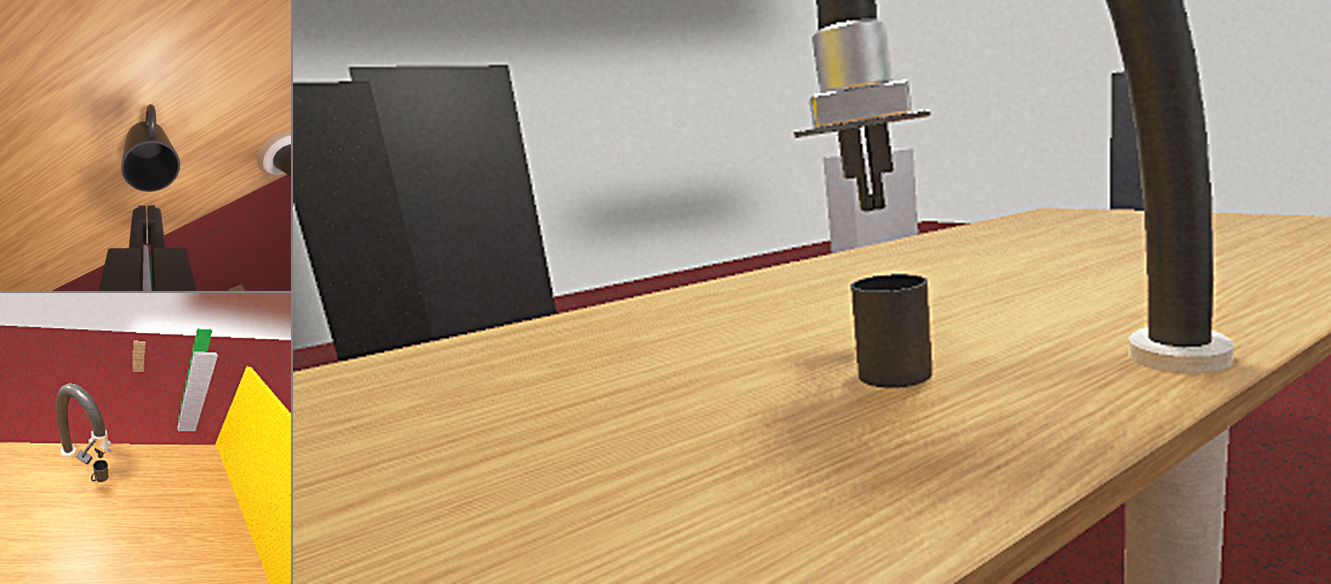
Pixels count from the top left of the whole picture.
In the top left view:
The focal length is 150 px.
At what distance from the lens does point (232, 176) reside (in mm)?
329

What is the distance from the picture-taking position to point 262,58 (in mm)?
238

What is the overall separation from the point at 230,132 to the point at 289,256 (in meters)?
2.440

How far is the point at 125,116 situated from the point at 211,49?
0.565 feet

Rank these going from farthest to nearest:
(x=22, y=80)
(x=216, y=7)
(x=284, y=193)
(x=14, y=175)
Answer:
(x=284, y=193), (x=14, y=175), (x=22, y=80), (x=216, y=7)

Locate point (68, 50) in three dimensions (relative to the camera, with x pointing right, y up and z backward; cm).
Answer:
(-11.4, 14.2, -21.8)

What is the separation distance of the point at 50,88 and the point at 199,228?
1624mm

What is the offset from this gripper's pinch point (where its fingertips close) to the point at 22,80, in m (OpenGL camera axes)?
(-0.195, 0.162, -0.107)

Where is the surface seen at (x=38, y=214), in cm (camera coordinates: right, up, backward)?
(-24.7, -15.9, -33.8)

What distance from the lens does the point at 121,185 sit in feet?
1.049

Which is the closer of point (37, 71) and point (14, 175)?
point (37, 71)

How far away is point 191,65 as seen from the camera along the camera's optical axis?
236mm

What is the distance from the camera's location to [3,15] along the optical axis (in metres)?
0.198

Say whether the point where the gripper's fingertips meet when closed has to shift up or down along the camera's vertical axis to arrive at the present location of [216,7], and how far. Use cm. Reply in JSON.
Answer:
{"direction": "up", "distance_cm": 25.6}

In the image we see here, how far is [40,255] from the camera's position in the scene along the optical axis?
0.394m

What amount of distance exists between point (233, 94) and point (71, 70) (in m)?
0.273

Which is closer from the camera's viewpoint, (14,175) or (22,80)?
(22,80)

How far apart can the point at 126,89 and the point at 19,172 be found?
10.65 inches

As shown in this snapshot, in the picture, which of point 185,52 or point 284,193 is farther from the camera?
point 284,193

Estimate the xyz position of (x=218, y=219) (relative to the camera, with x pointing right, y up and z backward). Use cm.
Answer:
(68.7, -69.2, -137.9)

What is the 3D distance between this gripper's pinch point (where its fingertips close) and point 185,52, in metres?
0.238

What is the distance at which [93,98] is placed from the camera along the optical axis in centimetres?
24.7

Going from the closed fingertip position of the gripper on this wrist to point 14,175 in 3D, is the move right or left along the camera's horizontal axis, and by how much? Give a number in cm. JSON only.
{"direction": "left", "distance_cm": 26.5}

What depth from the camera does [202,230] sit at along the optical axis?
56.24 inches

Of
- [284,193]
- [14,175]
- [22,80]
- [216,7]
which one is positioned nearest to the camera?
[216,7]

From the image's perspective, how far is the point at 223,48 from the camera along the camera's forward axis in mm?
229

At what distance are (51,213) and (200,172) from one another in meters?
0.353
